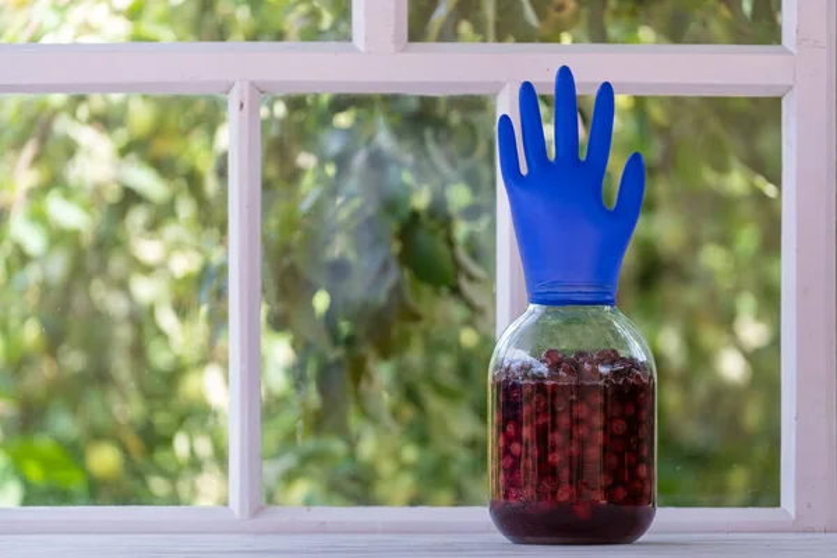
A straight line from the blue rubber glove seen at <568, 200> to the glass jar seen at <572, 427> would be 0.23 m long.
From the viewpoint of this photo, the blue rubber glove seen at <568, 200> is 1.78 m away.
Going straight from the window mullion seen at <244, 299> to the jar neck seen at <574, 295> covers 0.38 m.
